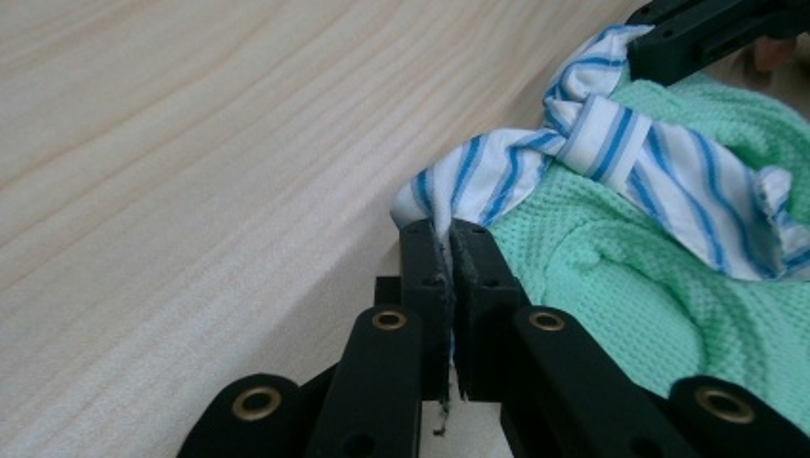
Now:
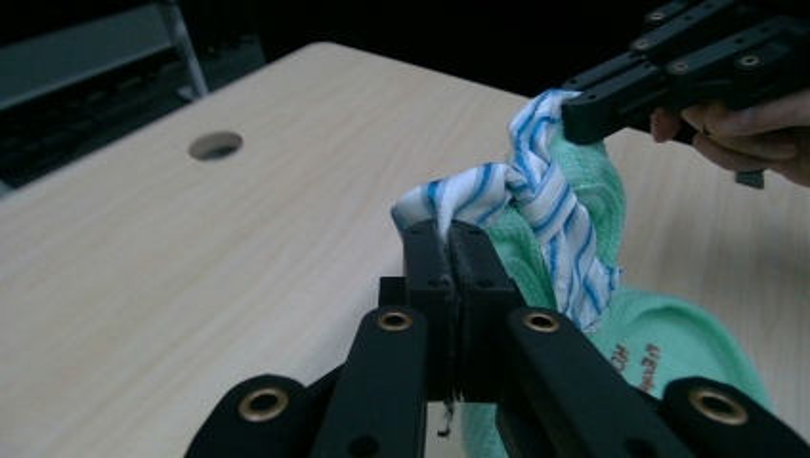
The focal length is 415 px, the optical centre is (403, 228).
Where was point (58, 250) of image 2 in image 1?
out of view
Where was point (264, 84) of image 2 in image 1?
out of view
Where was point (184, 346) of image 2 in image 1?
[59, 173]
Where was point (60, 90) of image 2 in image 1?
out of view
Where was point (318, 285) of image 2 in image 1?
[345, 94]
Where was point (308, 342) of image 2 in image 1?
[328, 200]
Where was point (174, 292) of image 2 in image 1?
[39, 58]
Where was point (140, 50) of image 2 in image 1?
out of view
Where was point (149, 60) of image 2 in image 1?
out of view
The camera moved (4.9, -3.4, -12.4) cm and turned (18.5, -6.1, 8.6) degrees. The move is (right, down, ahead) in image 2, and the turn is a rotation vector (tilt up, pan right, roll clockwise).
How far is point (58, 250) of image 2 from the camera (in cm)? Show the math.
In image 1: out of view, so can't triangulate
Depth ≈ 29.3 cm
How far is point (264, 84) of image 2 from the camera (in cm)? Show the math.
In image 1: out of view, so can't triangulate
Depth ≈ 46.5 cm
